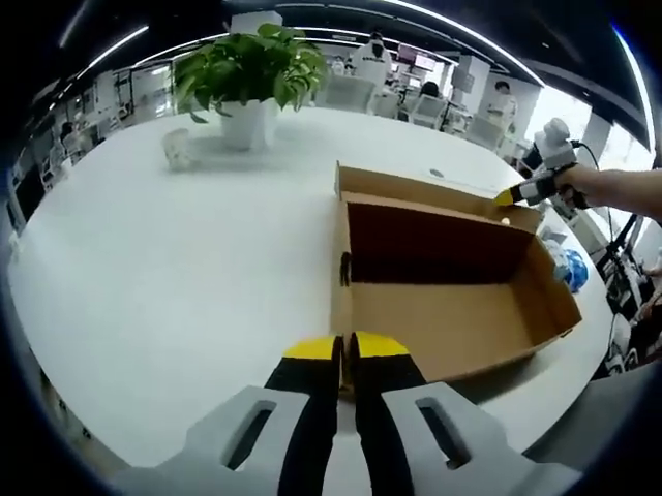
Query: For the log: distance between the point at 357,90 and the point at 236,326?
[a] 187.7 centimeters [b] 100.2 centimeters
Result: a
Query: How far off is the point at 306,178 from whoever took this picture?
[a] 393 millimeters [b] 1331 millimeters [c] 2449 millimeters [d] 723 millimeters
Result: a
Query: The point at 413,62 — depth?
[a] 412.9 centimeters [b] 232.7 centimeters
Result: b
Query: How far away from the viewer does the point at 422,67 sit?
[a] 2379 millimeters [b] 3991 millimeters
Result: a
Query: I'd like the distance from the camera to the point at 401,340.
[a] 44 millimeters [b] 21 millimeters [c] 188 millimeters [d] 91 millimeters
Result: c
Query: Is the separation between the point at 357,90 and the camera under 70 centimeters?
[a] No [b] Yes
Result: a
